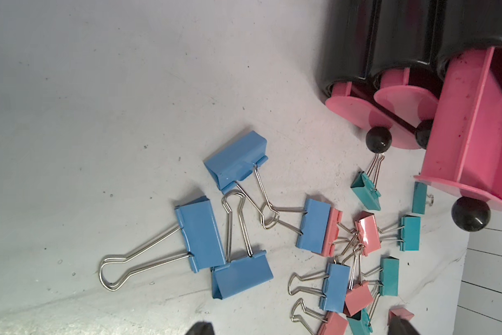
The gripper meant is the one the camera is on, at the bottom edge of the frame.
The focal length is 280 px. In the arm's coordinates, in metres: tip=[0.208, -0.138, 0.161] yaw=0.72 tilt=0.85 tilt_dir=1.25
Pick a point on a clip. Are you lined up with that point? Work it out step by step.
Clip: at (231, 165)
Where the gripper would land if lowered straight down: (149, 237)
Offset right in the image ≈ 0.059 m
Offset up in the image ≈ 0.047 m
Image right, in the arm's axes = (cos(yaw), sin(yaw)) = (cos(0.72), sin(0.72)) = (0.752, 0.659)
Image up, in the arm's axes = (-sin(yaw), cos(yaw)) = (-0.659, 0.752)
Move = offset right × image right + offset up × image up = 0.059 × (0.752, 0.659) + 0.047 × (-0.659, 0.752) = (0.013, 0.074) m
Goal = tip + move = (0.208, -0.138) + (0.013, 0.074) = (0.221, -0.064) m
Distance to move = √(0.013² + 0.074²) = 0.075 m
Lined up (within 0.02 m)? 0.075 ≥ 0.02, so no
